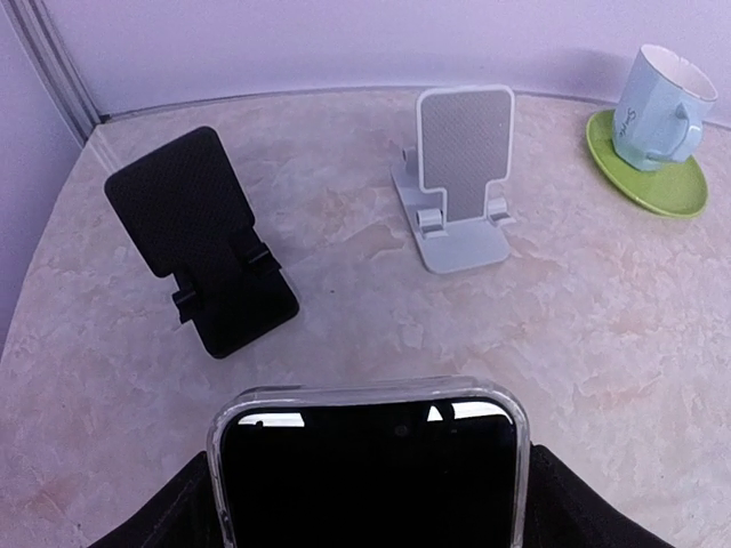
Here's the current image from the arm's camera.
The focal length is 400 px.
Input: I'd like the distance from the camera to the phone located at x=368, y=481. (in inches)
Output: Close to 3.3 inches.
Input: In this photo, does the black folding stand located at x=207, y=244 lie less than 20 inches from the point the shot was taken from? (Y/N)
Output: Y
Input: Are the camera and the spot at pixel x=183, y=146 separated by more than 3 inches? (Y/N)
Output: Y
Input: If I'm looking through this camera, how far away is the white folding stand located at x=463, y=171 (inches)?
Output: Roughly 9.8 inches from the viewpoint.
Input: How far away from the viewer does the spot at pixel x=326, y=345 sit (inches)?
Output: Somewhere near 10.2 inches.
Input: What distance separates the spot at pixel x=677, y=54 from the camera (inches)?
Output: 13.4 inches from the camera.
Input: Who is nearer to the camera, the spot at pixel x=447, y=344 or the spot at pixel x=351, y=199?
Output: The spot at pixel x=447, y=344, I think.
